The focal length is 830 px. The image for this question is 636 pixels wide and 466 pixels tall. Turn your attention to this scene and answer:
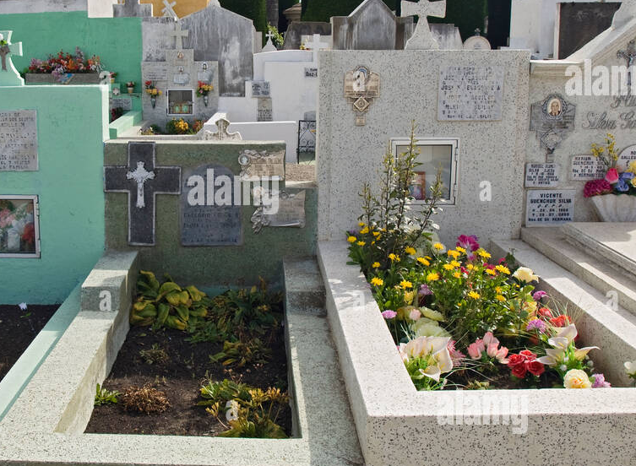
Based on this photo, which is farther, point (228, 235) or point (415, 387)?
point (228, 235)

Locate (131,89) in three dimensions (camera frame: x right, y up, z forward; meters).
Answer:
(-3.56, 2.75, 15.50)

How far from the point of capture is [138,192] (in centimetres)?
661

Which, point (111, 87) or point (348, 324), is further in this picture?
point (111, 87)

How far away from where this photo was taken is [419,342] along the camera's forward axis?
4633 mm

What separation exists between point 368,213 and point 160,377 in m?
1.94

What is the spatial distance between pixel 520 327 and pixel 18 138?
4.14 m

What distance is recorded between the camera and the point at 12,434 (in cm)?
381

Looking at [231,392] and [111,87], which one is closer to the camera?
[231,392]

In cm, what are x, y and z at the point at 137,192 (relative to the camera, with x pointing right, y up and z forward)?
(-147, 33, 662)

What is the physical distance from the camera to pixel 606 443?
378cm

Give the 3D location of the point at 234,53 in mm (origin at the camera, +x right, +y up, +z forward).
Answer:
(-1616, 3464, 15850)

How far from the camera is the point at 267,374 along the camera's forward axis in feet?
17.7

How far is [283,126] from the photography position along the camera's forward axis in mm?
12689

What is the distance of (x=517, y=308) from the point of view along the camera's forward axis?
16.8ft

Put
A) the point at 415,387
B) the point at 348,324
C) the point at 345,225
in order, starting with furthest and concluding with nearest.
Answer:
1. the point at 345,225
2. the point at 348,324
3. the point at 415,387

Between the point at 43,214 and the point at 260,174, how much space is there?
1831 mm

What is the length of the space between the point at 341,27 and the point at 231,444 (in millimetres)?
6878

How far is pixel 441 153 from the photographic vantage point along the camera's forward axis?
6.76 meters

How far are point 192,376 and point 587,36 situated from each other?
719 centimetres

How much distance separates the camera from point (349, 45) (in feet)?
32.3

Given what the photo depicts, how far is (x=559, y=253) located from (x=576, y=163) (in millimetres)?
1060

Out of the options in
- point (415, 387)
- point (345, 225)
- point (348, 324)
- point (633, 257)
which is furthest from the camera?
point (345, 225)
